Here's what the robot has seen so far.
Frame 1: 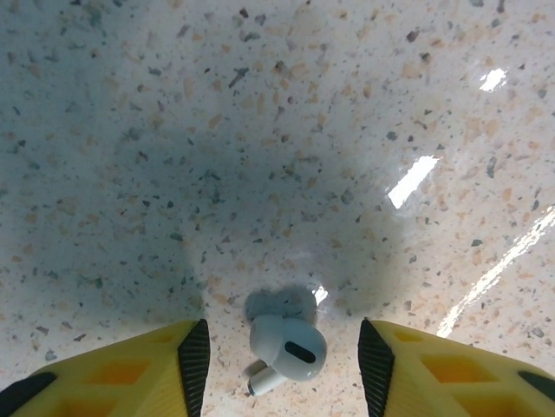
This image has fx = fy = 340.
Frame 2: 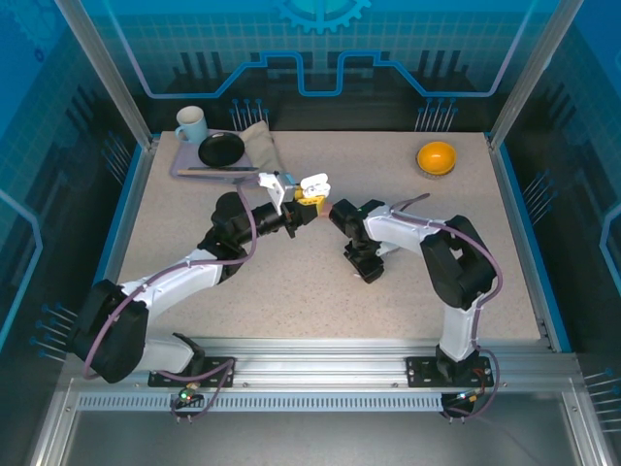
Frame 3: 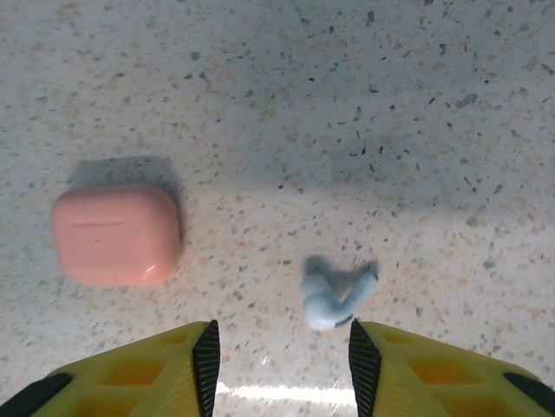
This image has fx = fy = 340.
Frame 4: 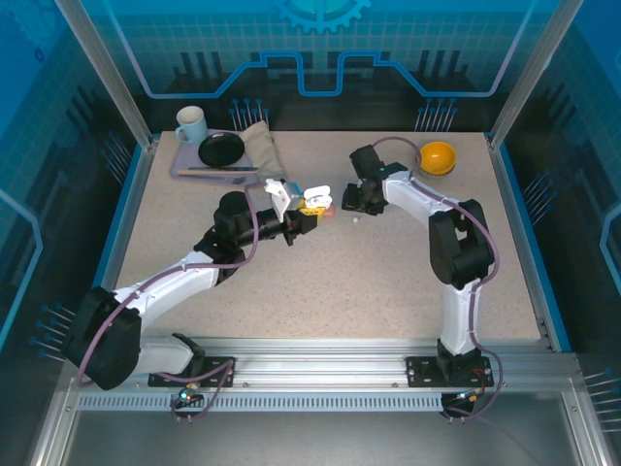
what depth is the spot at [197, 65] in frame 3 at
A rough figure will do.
14 cm
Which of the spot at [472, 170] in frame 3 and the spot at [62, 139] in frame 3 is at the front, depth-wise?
the spot at [472, 170] in frame 3
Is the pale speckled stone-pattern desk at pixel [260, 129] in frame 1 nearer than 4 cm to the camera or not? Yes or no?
no
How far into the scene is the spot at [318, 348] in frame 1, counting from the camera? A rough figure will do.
9 cm
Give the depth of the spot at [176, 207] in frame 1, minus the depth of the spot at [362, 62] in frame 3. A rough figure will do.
-4 cm
